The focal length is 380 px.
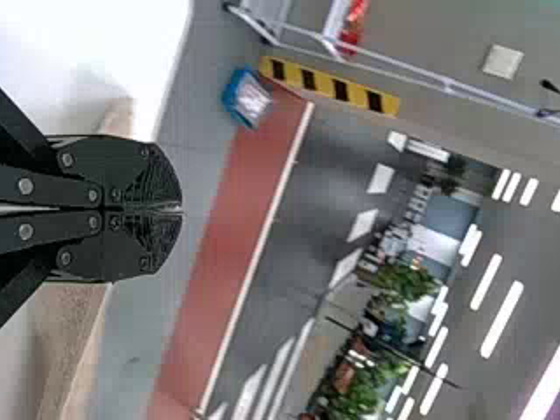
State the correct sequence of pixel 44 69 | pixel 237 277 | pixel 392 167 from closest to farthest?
pixel 44 69
pixel 237 277
pixel 392 167

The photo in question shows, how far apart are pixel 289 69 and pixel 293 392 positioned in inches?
270.14

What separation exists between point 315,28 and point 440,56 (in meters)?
0.634

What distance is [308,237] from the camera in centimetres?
440.5

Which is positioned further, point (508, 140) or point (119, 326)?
point (119, 326)

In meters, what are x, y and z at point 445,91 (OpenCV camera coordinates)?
(0.705, -0.504, 1.559)

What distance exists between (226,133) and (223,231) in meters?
0.735

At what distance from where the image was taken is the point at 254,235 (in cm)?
306.2

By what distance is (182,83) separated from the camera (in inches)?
65.10

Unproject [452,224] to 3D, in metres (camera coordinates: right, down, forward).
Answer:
(6.671, 0.575, 14.184)

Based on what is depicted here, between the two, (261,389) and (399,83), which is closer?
(399,83)

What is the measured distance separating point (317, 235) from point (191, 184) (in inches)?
114.37

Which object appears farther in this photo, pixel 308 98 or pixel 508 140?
pixel 308 98

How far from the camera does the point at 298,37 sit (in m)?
1.918

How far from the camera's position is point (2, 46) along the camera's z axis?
1.079ft

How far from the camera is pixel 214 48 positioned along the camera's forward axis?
1.737 m

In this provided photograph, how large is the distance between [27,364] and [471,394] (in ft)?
20.545

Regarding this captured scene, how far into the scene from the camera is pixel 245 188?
259.2 centimetres

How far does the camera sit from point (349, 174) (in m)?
4.878

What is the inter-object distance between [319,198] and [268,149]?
163.6cm

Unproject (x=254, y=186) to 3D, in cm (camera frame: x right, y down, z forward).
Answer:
(-17.4, -16.8, 270.7)

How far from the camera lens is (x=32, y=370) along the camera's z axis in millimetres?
498

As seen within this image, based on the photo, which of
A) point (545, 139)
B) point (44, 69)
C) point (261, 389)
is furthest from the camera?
point (261, 389)
